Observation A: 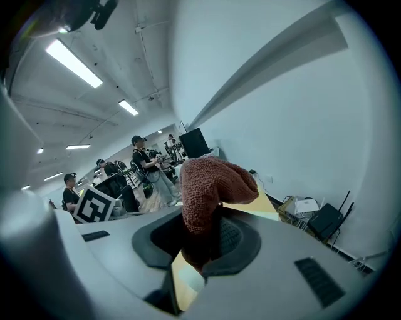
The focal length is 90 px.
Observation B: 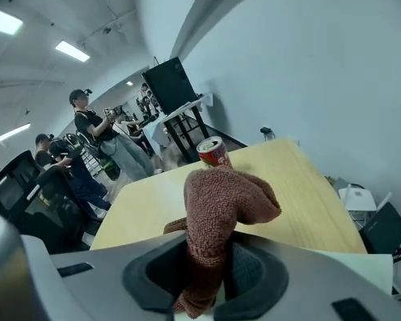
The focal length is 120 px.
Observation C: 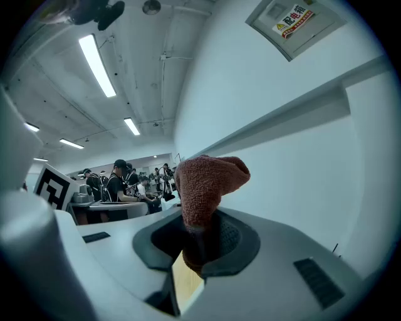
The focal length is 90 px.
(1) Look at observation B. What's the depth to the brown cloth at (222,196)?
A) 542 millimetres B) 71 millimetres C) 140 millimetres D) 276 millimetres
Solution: B)
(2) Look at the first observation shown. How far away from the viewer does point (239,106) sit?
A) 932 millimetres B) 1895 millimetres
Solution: A)
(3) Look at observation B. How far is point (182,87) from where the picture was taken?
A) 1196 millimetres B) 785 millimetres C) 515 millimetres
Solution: A)
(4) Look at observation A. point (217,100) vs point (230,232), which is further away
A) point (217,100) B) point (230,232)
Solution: A)
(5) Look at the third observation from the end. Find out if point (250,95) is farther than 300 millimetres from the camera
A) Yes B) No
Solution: A)
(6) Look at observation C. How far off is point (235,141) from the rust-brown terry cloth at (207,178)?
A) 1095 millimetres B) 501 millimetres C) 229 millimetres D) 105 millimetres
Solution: A)
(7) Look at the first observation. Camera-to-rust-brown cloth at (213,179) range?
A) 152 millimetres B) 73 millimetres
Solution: B)
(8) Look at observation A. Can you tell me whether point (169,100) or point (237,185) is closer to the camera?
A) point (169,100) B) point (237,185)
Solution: B)
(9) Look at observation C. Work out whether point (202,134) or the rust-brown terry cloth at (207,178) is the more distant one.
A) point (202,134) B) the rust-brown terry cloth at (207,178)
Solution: A)
